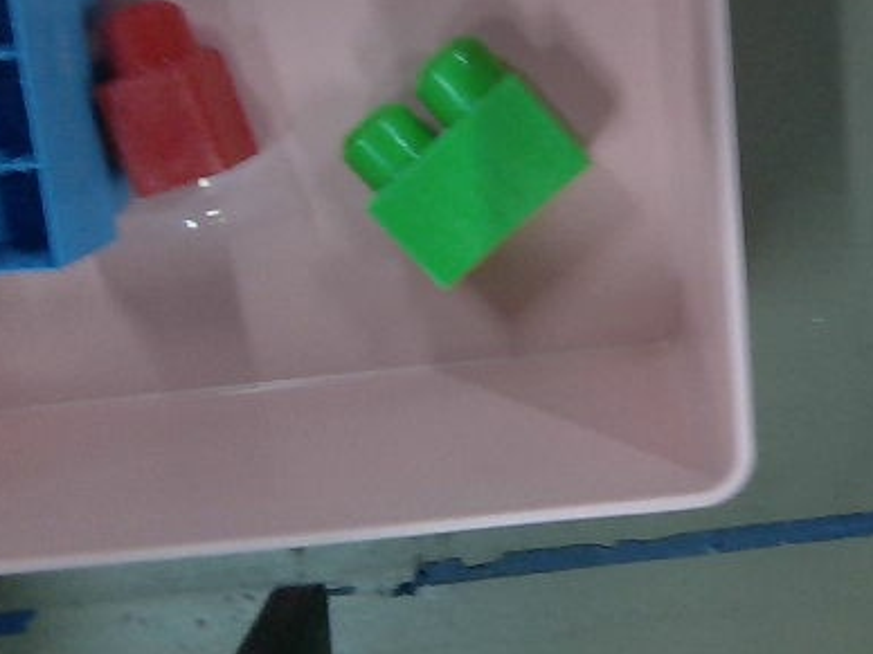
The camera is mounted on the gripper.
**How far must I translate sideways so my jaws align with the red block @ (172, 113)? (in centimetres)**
left: 13.3 centimetres

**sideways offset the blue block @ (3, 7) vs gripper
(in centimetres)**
left: 18.2 centimetres

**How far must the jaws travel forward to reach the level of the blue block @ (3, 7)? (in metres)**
approx. 0.167 metres

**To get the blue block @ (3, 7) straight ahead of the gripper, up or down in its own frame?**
up

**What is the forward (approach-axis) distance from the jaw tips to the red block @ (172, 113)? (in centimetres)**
approx. 17.0 centimetres

